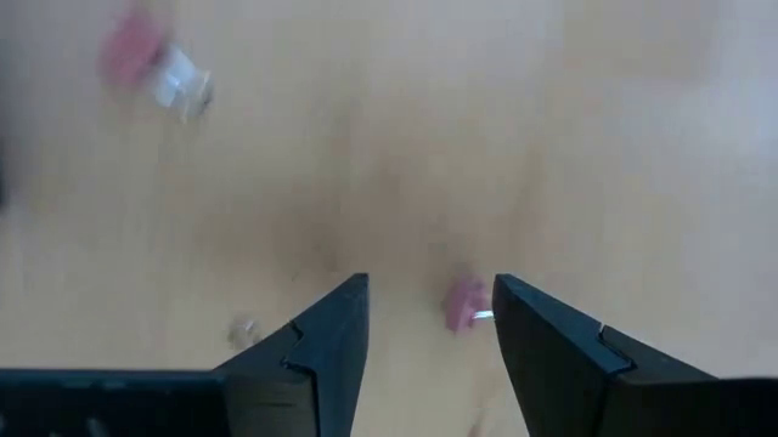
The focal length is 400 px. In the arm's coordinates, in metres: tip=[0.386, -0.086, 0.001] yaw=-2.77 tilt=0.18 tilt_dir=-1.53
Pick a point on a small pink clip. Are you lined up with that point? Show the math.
Small pink clip: at (463, 302)
Going straight down, the gripper lands at: (423, 279)
Error right in the picture ≈ 0.013 m
Error up in the picture ≈ -0.008 m
Picture right, in the arm's axes = (cos(yaw), sin(yaw)) = (cos(-2.77), sin(-2.77)) = (-0.932, -0.363)
Picture up, in the arm's axes = (-sin(yaw), cos(yaw)) = (0.363, -0.932)
Move = error right · picture right + error up · picture up = 0.013 · (-0.932, -0.363) + (-0.008) · (0.363, -0.932) = (-0.015, 0.003) m
New position = tip + move = (0.386, -0.086) + (-0.015, 0.003) = (0.371, -0.083) m
Distance to move = √((-0.015)² + 0.003²) = 0.015 m
Lined up (within 0.02 m)? 0.015 < 0.02, so yes
